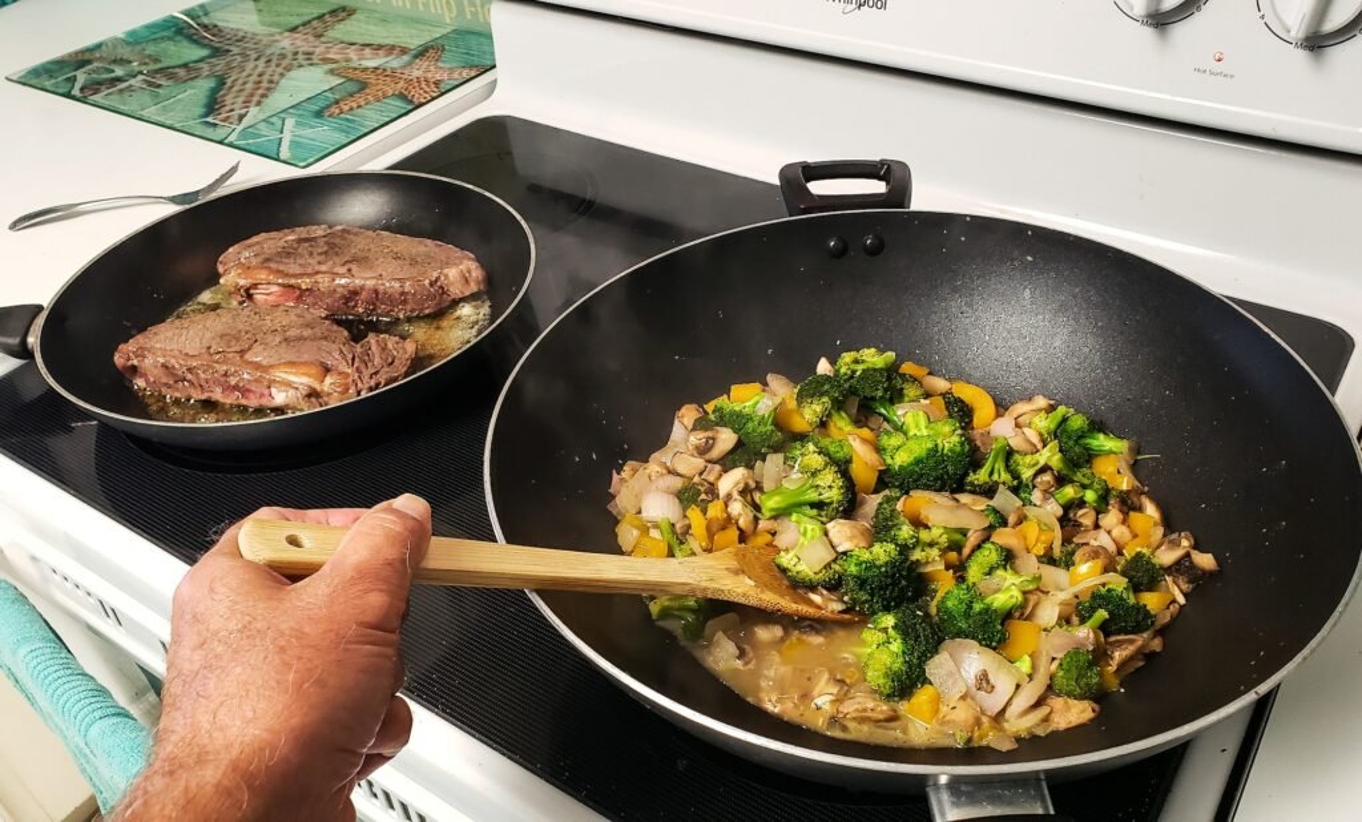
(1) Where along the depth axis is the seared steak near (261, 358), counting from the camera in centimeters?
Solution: 76.2 centimetres.
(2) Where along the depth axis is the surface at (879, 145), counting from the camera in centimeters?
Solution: 83.0 centimetres.
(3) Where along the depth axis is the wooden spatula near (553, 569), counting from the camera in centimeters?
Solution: 53.1 centimetres.
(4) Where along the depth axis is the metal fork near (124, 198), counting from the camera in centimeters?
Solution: 91.3 centimetres.
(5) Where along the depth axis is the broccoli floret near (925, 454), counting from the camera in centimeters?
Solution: 68.0 centimetres.
